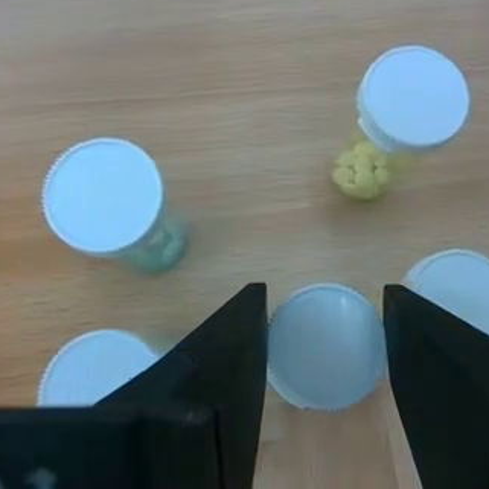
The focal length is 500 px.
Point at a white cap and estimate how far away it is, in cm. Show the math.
Pixel: (326, 338)
Opposite edges: (327, 284), (327, 409)
Apparent size = 409 - 284 = 125 px
True size: about 2.6 cm
Distance = focal length * true size / apparent size = 500 * 2.6 / 125 = 10.4 cm
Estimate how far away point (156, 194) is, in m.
0.109
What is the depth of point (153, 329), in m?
0.162
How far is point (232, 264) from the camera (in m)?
0.168
